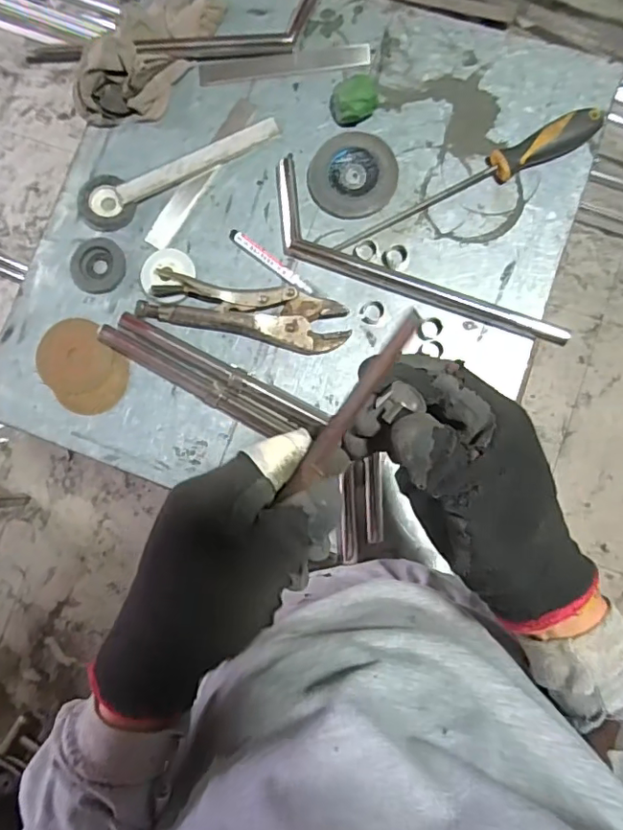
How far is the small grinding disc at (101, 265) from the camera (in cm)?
59.0
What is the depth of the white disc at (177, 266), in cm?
58.5
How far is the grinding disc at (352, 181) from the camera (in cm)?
58.7
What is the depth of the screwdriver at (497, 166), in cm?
56.6
